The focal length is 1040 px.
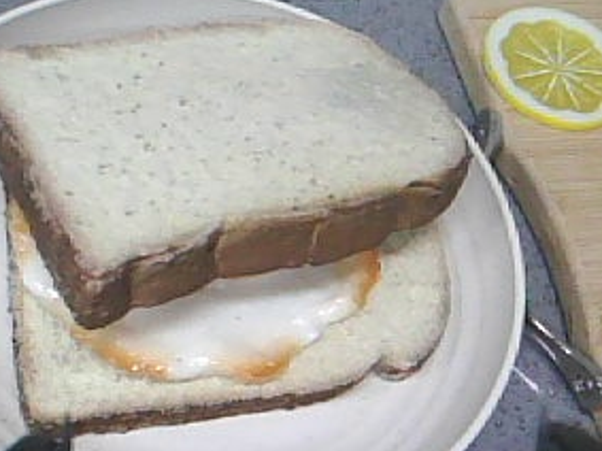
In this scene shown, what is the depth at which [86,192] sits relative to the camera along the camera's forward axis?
27.0cm

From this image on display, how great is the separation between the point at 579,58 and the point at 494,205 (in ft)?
0.319

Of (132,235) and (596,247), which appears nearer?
(132,235)

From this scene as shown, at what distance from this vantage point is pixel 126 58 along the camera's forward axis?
32.5 cm

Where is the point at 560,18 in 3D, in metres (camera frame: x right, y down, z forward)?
(0.103, -0.082, 0.416)

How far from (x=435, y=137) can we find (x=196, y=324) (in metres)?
0.092

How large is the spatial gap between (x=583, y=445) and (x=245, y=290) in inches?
7.96

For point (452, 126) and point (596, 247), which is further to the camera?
point (596, 247)

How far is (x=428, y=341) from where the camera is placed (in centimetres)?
31.5

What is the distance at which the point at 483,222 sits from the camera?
1.121 feet

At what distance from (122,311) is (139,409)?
0.038 metres

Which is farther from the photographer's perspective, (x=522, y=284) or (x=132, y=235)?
(x=522, y=284)

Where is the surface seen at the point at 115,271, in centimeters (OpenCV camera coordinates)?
(-4.4, 1.1, 24.9)

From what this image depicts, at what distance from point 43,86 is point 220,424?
0.111m

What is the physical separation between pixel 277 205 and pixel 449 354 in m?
0.084

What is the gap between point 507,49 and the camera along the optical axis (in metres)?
0.396

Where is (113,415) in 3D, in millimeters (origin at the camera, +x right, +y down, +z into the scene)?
(-51, 52, 281)

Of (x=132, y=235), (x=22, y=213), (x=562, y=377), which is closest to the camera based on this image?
(x=132, y=235)

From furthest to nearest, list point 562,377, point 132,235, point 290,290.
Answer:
point 562,377, point 290,290, point 132,235

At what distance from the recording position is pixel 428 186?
303mm

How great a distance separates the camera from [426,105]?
0.333m

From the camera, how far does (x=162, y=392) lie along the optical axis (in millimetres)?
286

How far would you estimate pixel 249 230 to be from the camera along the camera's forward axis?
0.272 meters
